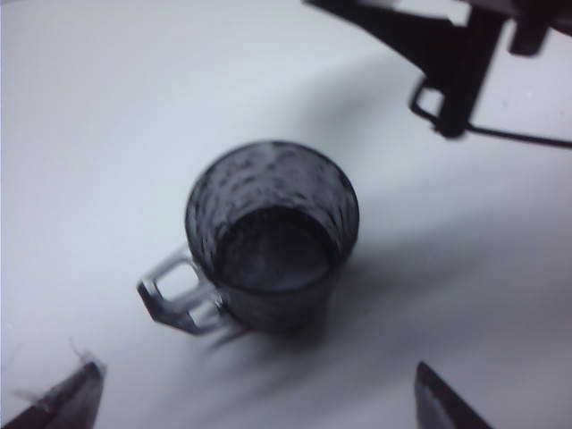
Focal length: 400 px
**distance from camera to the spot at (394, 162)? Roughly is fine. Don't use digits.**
three hundred six millimetres

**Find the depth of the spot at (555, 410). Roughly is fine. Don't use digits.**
two hundred thirty-two millimetres

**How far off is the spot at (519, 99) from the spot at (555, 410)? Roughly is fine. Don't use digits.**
two hundred thirty-four millimetres

